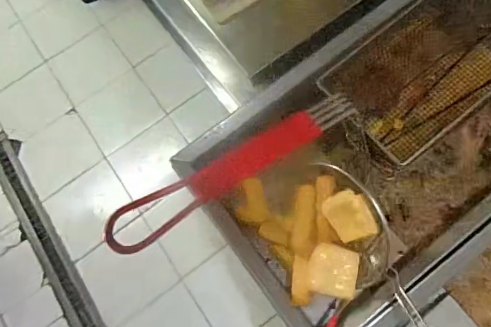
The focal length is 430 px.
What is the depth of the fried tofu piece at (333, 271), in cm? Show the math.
Edge pixels: (333, 244), (333, 298)
Physical size ≈ 7.7 cm
Size in pixels = 298 − 244 = 54 px
Depth = focal length × physical size ÷ size in pixels = 430 × 7.7 ÷ 54 = 61.3 cm
